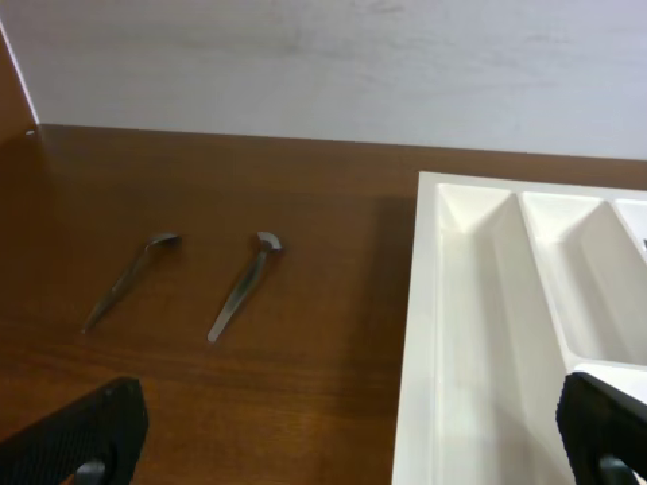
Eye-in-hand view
Do we move right or left to line up with the silver utensil at (248, 283)? -> left
How far is the silver utensil at (248, 283) in front of your fingers, counting only the gripper's forward direction? -> 24.6 centimetres
